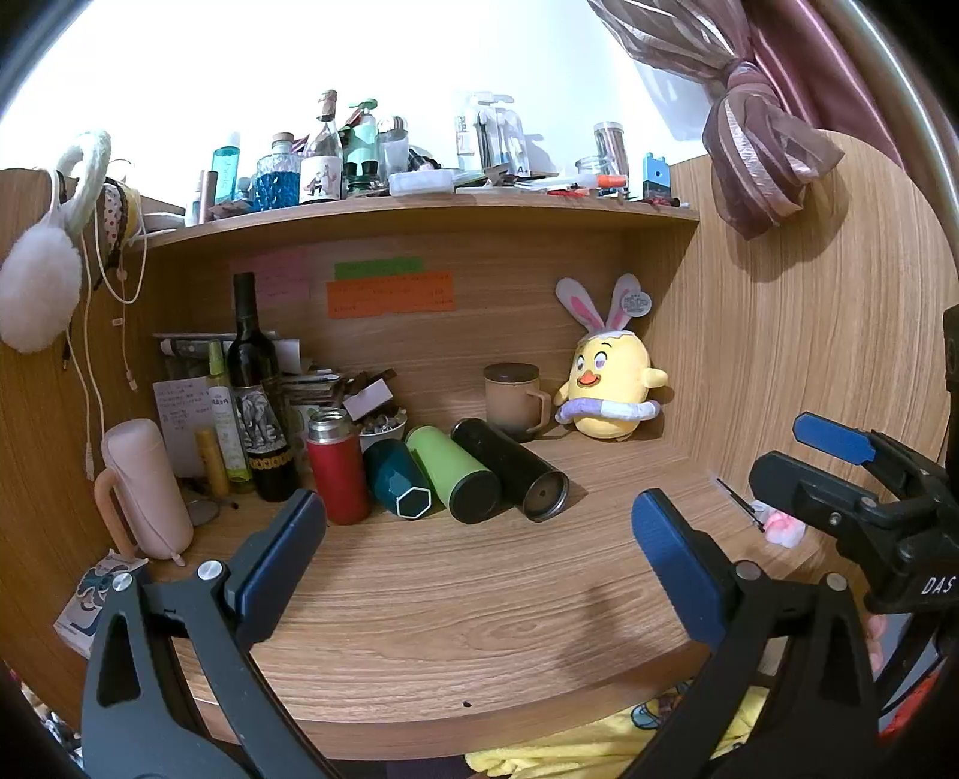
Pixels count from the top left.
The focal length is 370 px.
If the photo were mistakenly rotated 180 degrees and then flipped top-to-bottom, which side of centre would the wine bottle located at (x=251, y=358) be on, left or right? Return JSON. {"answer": "right"}
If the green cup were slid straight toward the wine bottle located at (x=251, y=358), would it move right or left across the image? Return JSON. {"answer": "left"}
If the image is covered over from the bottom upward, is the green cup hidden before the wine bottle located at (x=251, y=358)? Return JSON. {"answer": "yes"}
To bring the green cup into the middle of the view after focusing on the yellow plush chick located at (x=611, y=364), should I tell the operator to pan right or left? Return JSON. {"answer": "left"}
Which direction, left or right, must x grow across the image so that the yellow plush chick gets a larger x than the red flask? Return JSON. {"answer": "right"}
